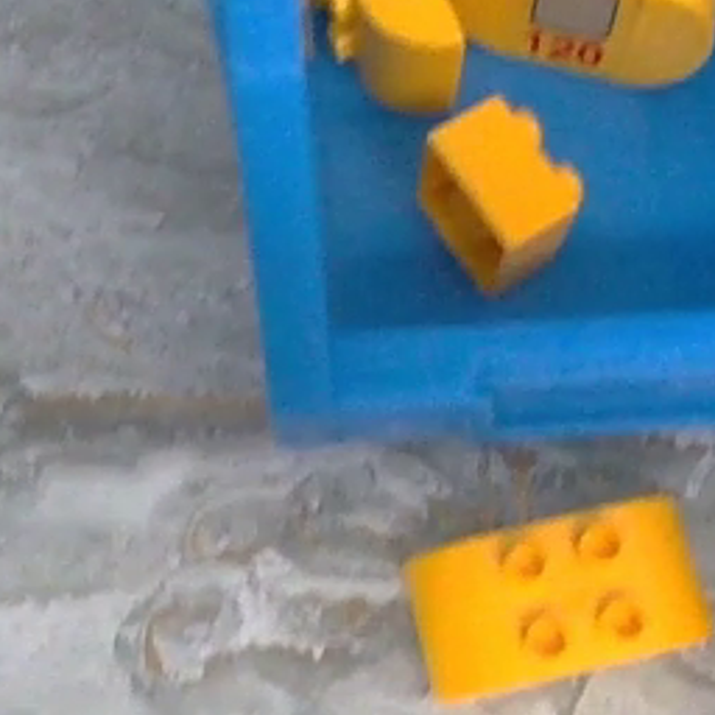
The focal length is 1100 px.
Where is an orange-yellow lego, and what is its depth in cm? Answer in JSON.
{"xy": [579, 593], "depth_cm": 22.6}
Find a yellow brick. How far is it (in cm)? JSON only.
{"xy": [498, 202], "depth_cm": 23.2}
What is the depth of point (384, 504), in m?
0.252
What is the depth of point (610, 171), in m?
0.270
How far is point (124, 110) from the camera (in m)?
0.278
